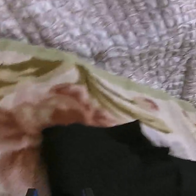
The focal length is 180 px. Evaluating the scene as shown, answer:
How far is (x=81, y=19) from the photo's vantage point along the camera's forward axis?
45.7 cm

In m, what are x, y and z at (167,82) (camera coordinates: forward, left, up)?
(0.677, -0.272, 0.070)

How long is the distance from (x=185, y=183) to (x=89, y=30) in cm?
41.6

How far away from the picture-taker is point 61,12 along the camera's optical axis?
1.400ft

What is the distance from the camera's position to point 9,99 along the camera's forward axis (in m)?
0.214

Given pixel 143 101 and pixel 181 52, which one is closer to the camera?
pixel 143 101

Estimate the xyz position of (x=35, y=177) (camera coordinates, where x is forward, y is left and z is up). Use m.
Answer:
(0.142, 0.054, -0.069)

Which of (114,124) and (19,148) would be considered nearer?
(19,148)

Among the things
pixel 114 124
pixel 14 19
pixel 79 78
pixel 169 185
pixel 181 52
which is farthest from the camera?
pixel 181 52

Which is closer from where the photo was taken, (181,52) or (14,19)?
(14,19)

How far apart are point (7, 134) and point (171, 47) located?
566mm

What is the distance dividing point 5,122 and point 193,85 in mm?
733

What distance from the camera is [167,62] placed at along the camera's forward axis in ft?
2.028

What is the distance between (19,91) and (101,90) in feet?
0.591

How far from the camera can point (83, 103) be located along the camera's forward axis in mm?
268

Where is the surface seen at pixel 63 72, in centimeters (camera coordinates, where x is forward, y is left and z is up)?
(32.5, 6.0, 4.7)

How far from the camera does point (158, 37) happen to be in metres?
0.519

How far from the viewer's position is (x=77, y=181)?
0.140 meters

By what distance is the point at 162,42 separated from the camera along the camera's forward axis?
0.532 meters

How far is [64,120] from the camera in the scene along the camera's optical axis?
22.1 cm

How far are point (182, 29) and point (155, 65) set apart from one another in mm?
167

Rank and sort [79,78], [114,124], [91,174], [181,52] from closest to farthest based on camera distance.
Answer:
[91,174]
[114,124]
[79,78]
[181,52]

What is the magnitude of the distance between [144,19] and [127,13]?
0.171 feet
